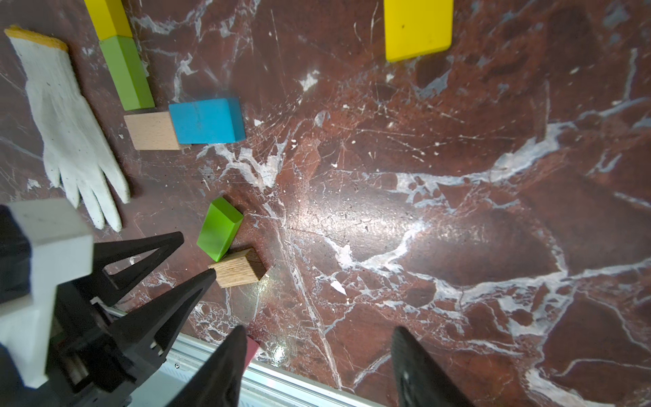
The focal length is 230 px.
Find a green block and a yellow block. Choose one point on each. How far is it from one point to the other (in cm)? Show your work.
Green block: pixel (120, 55), depth ≈ 18.4 cm
Yellow block: pixel (417, 20), depth ≈ 11.0 cm
Difference across the image ≈ 20.8 cm
Depth difference = 18.4 − 11.0 = 7.4 cm
Distance = √(difference across the image² + depth difference²) = √(20.8² + 7.4²) = 22.1 cm
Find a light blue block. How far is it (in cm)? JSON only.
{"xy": [206, 122], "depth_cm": 17.6}
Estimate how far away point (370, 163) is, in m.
0.159
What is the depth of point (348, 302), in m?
0.216
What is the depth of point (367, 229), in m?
0.179
